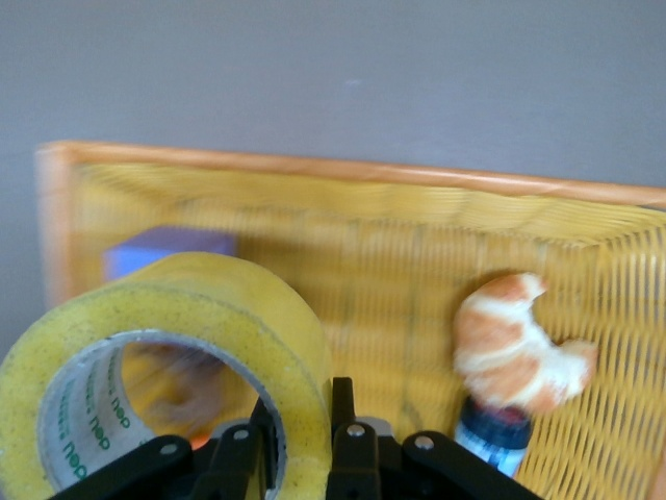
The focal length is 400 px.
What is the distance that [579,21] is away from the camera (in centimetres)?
25.7

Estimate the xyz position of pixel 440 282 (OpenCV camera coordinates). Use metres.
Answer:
(0.076, 0.023, 0.293)

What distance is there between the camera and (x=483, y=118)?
274 mm

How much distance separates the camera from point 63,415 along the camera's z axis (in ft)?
0.427

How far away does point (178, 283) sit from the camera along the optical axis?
11.4 centimetres

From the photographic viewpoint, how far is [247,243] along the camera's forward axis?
0.993 ft

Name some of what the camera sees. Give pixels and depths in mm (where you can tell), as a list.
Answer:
- croissant (515, 344): 254 mm
- tape (177, 344)

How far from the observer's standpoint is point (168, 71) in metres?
0.294

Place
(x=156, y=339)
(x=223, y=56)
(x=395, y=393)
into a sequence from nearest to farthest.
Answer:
(x=156, y=339) < (x=223, y=56) < (x=395, y=393)

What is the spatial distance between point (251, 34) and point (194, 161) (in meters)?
0.116

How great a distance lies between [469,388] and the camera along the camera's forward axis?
0.271 metres

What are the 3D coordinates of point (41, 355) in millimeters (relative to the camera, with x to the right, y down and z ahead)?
(-87, 31, 117)

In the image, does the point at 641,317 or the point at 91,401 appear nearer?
the point at 91,401

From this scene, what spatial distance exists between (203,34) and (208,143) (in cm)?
7.6

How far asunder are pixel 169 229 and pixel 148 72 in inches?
4.64

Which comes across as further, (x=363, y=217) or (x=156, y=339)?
(x=363, y=217)

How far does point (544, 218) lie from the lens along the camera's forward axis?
0.799 ft

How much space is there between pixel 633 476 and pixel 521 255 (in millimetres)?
159
